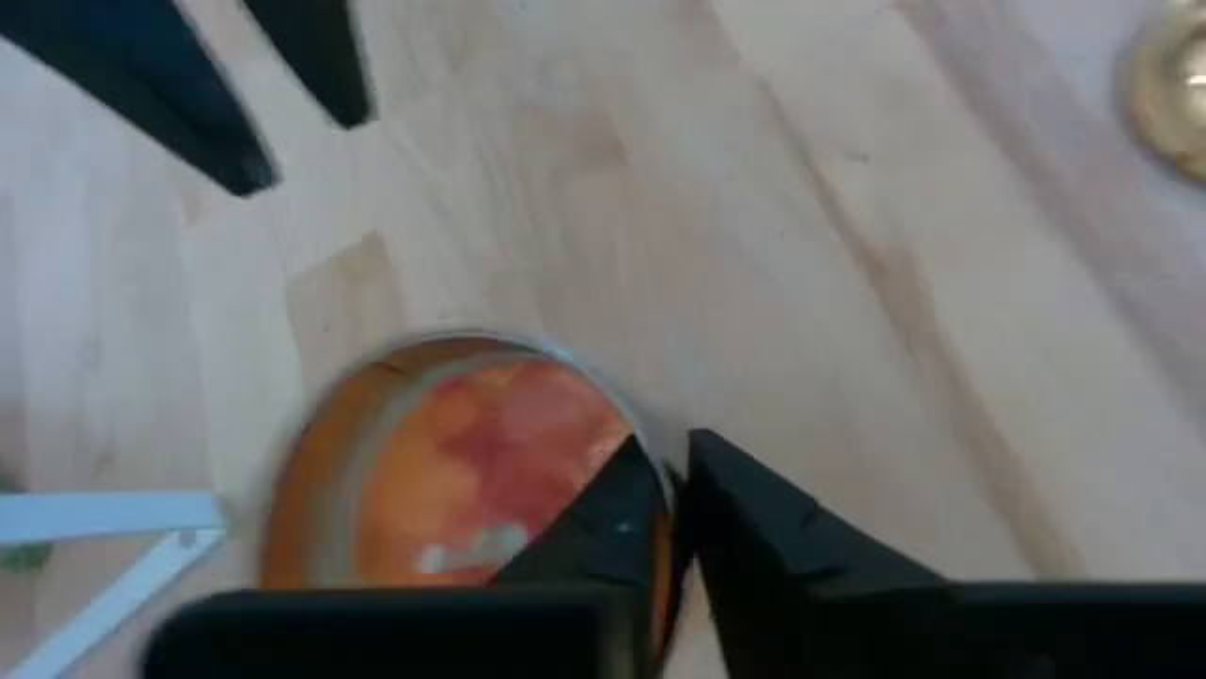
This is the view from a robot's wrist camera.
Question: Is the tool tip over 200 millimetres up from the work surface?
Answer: no

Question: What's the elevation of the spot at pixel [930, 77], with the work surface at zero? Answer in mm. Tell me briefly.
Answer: Its height is 0 millimetres.

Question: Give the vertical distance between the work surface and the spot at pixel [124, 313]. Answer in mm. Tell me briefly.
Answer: It's 0 millimetres up.

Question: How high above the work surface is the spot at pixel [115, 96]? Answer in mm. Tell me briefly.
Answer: It's 116 millimetres up.

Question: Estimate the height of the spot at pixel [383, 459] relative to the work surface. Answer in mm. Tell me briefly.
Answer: It's 80 millimetres up.

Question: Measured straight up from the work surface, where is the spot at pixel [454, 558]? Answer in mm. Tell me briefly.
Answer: Its height is 77 millimetres.

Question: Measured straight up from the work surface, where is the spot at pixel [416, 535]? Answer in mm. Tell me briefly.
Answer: Its height is 78 millimetres.

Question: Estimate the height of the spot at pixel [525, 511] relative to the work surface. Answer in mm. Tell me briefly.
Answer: It's 76 millimetres up.

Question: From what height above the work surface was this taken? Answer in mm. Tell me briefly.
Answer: The camera is at 180 millimetres.

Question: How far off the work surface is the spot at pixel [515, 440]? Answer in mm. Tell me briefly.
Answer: Its height is 77 millimetres.

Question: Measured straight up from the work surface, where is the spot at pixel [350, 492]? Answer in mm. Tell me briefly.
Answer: Its height is 81 millimetres.

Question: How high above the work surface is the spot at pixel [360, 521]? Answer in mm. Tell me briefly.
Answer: Its height is 80 millimetres.

